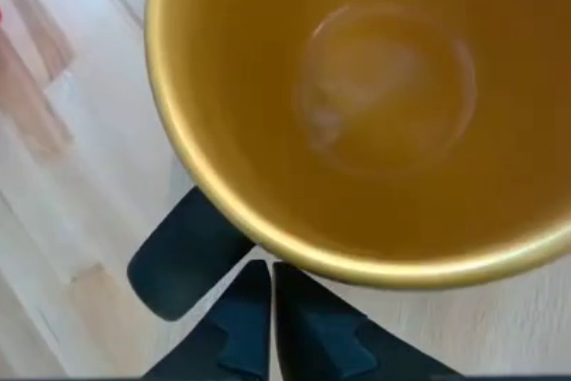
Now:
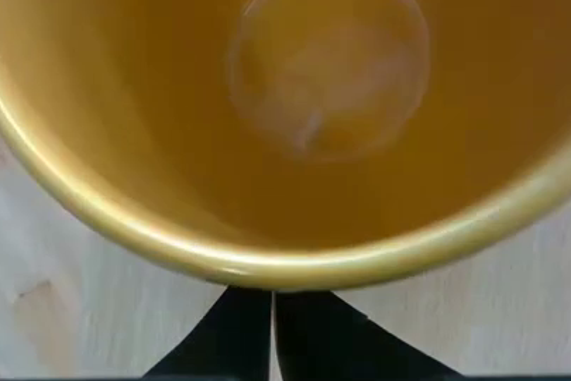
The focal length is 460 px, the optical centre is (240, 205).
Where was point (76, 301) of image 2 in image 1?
[126, 284]
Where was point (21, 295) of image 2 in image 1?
[74, 279]
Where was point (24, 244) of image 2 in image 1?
[77, 231]
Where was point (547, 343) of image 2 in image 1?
out of view
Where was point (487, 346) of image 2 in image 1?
[525, 308]
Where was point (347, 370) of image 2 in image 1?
on the gripper
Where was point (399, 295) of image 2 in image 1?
hidden
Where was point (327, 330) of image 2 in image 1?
on the gripper
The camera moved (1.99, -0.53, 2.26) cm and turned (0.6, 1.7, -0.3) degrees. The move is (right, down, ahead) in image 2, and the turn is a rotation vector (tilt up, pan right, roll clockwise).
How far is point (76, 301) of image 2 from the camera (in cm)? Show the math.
Same point in image 1: (126, 284)
Lens distortion: small
With the camera's turn undone = (126, 284) rotated by (-0.6, -1.7, 0.3) degrees = (111, 289)
Disparity in x = 111 − 76 = 35 px
Pixels from centre = 111 − 240 = -129 px
Depth = (focal length × move right − pixels from centre × move ahead) / disparity = (460 × 1.99 − (-129) × 2.26) / 35 = (915.4 − (-291.54)) / 35 = 1206.94 / 35 = 34.5 cm
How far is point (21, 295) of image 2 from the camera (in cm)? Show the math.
Same point in image 1: (74, 279)
Lens distortion: small
With the camera's turn undone = (74, 279) rotated by (-0.6, -1.7, 0.3) degrees = (58, 284)
Disparity in x = 58 − 21 = 37 px
Pixels from centre = 58 − 240 = -182 px
Depth = (focal length × move right − pixels from centre × move ahead) / disparity = (460 × 1.99 − (-182) × 2.26) / 37 = (915.4 − (-411.32)) / 37 = 1326.72 / 37 = 35.9 cm
